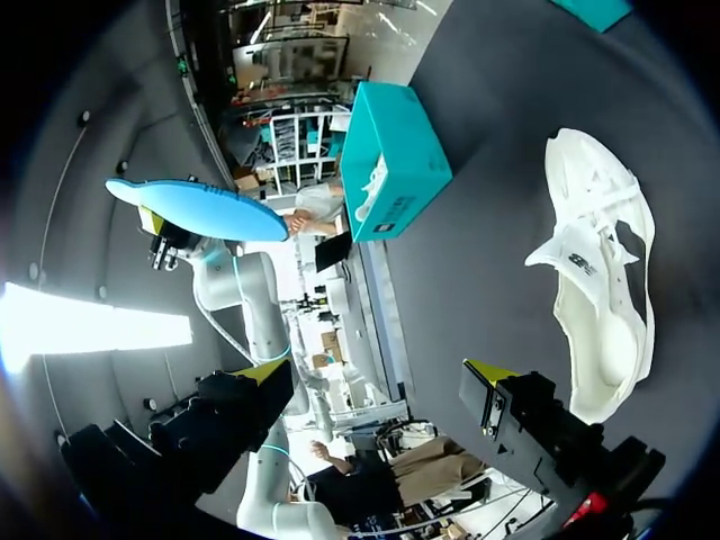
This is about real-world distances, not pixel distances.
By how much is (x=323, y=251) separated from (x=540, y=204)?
1296 millimetres

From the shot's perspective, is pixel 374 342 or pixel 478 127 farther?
pixel 374 342

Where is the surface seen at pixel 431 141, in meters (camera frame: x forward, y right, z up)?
(0.422, 0.111, 0.280)

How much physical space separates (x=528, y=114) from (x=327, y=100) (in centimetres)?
333.7

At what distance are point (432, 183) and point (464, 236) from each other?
12.2cm

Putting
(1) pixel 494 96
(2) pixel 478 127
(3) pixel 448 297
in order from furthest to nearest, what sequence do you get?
1. (3) pixel 448 297
2. (2) pixel 478 127
3. (1) pixel 494 96

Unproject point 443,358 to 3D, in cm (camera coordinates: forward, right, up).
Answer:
(57.4, 17.2, -21.2)

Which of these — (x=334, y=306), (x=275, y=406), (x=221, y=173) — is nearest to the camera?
(x=275, y=406)

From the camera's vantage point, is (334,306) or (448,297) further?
(334,306)

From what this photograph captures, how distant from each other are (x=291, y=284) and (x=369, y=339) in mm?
3395

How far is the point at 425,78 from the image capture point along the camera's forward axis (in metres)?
0.40

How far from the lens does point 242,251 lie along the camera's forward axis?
175.61 inches

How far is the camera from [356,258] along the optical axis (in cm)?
142.0

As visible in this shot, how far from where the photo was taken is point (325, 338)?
4.32 meters

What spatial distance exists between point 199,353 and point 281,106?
426.2cm

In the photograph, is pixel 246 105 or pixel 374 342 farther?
pixel 246 105

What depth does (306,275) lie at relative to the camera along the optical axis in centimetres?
408.9

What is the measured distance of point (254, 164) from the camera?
325.0 centimetres

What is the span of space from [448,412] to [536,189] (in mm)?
600

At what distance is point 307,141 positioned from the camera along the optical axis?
3.34 m

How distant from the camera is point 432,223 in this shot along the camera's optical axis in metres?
0.53

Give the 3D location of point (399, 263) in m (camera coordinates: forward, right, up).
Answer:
(0.765, 0.072, 0.042)

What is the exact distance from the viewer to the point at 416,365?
75.6cm
